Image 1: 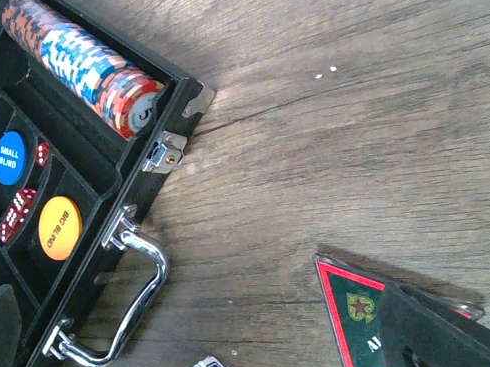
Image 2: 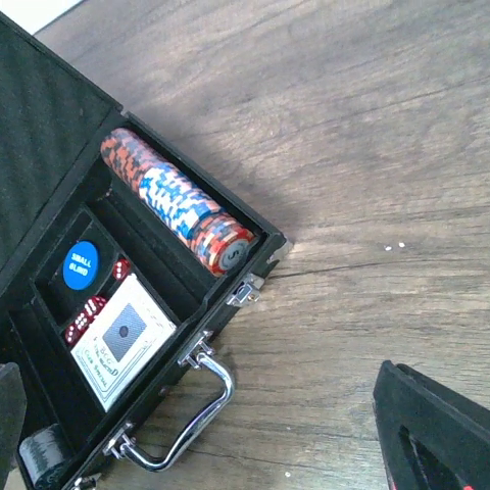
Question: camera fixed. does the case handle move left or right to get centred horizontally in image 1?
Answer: right

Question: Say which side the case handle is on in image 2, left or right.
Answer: left

